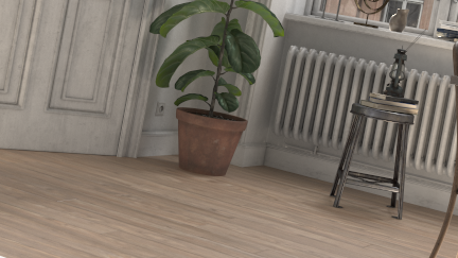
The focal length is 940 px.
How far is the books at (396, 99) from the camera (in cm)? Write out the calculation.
Opposite edges: (369, 96), (418, 101)
True span ≈ 26.1 cm
Span in the image = √((418 − 369)² + (101 − 96)²) = 49 px
Depth = focal length × true span ÷ span in the image = 940 × 26.1 ÷ 49 = 500.7 cm
